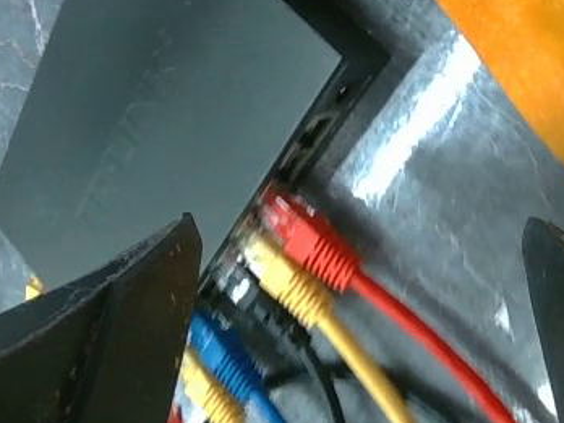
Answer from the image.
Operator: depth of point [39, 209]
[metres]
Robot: 0.255 metres
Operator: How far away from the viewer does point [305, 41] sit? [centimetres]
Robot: 16.3 centimetres
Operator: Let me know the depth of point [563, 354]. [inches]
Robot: 4.6 inches
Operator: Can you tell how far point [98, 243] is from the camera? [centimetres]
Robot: 23.6 centimetres
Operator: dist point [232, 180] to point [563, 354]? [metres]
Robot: 0.105 metres
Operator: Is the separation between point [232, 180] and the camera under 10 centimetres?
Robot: no
